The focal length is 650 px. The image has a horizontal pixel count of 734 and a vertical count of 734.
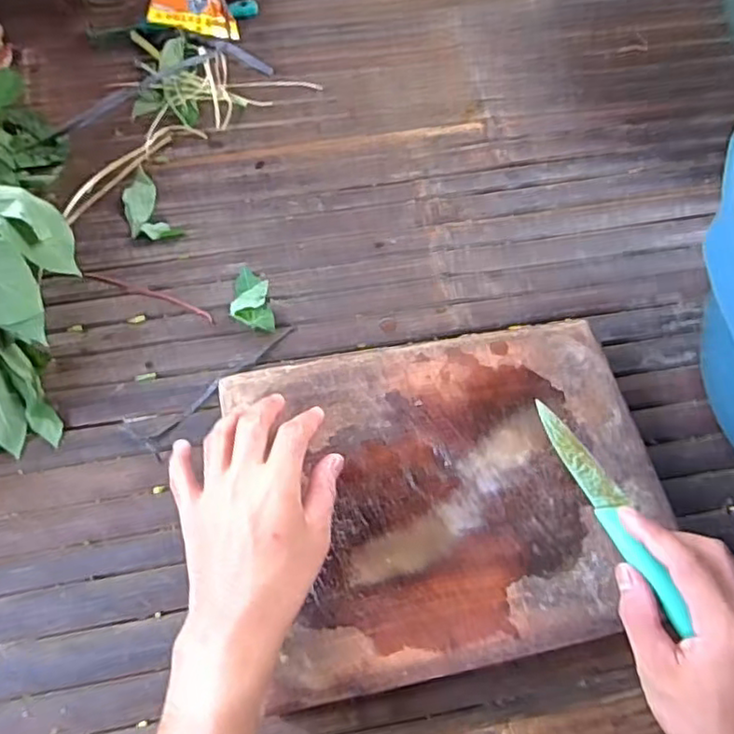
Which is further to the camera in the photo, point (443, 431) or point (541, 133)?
point (541, 133)

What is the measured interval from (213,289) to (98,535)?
0.703 feet

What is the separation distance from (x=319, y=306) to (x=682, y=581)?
335 millimetres

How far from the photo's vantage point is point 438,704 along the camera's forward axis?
0.406 m

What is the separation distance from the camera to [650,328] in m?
0.546

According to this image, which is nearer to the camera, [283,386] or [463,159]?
[283,386]

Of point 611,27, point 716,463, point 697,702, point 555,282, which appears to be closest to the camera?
point 697,702

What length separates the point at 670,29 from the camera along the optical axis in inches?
27.86

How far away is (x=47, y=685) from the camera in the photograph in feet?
1.319

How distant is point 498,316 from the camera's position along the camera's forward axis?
54.4 centimetres

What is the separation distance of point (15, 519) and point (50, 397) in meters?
0.092

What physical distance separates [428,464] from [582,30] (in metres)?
0.526

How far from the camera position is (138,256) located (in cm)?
55.8

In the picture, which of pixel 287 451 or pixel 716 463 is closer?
pixel 287 451

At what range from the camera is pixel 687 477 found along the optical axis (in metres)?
0.487

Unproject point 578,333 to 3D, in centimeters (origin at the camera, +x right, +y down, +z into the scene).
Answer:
(16.2, -2.5, 49.7)

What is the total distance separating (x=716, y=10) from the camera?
27.98 inches

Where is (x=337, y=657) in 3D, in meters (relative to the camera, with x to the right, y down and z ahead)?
(-0.018, 0.178, 0.388)

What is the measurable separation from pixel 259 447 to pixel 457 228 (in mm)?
298

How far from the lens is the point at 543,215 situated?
59.8cm

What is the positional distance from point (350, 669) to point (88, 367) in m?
0.302

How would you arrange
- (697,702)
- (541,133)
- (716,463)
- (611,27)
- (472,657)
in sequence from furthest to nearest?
(611,27)
(541,133)
(716,463)
(472,657)
(697,702)

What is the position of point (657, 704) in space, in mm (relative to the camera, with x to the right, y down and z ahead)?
(161, 187, 348)
